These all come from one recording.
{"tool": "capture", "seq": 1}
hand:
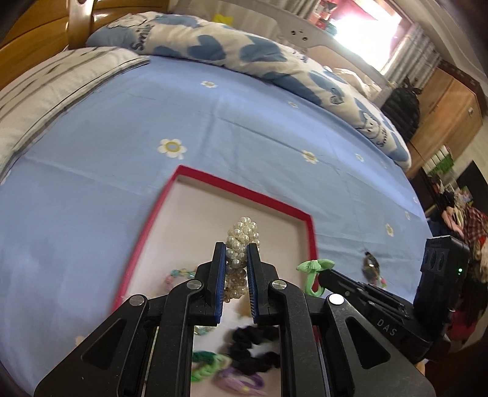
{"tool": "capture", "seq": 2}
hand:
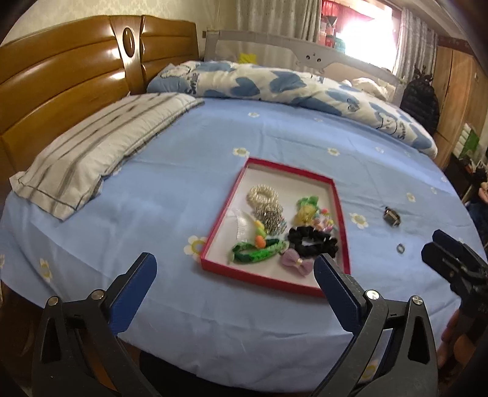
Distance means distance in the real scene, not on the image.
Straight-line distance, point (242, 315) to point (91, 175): 0.413 m.
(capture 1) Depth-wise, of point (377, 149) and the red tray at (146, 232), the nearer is the red tray at (146, 232).
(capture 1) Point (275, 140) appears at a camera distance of 0.411 m.
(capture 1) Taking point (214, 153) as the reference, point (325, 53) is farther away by 0.703 m.
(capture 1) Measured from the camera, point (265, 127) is 0.431 m away.
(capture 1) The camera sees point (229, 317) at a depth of 0.174 m.
